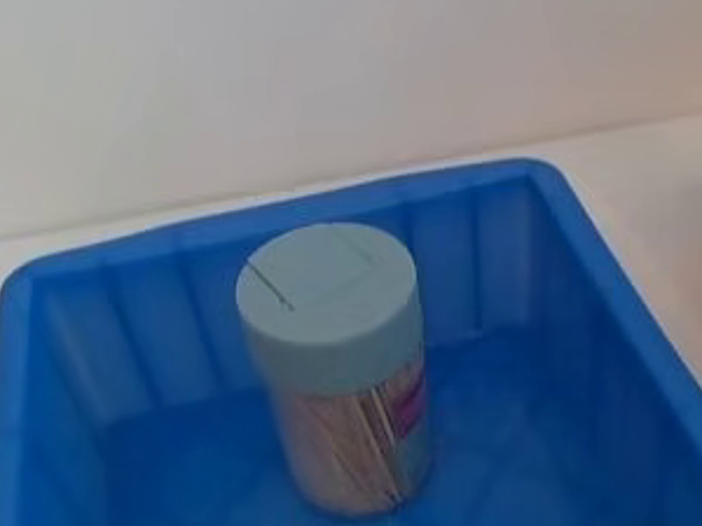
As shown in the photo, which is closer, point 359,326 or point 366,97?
point 359,326

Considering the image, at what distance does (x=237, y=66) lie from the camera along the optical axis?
0.384m

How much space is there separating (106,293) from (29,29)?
0.420 ft

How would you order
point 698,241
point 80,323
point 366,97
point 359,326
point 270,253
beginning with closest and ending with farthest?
point 359,326, point 270,253, point 80,323, point 698,241, point 366,97

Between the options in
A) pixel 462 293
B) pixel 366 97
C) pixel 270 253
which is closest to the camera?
pixel 270 253

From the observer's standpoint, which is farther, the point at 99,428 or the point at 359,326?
the point at 99,428

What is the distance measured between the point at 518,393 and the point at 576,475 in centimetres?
3.9

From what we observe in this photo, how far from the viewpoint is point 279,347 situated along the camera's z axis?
0.230 meters

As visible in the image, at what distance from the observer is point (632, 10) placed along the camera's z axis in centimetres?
39.9

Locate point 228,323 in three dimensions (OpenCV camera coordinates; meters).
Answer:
(-0.039, 0.020, 0.305)

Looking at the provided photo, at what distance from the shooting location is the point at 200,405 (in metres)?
0.318

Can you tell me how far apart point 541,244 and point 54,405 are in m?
0.154

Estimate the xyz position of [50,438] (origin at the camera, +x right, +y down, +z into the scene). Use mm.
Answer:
(-79, 47, 251)

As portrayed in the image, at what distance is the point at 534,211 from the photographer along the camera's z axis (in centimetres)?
29.7

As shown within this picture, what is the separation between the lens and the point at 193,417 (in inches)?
12.40

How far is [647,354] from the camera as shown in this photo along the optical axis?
23.0 cm

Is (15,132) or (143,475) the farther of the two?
(15,132)

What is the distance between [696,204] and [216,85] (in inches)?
8.23

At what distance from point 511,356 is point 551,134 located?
151mm

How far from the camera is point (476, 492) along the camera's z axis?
0.282 metres

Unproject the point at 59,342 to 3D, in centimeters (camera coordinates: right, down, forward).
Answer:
(-8.6, 2.4, 28.5)

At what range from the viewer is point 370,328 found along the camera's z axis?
229 mm

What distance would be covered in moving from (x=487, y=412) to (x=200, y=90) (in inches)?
7.10
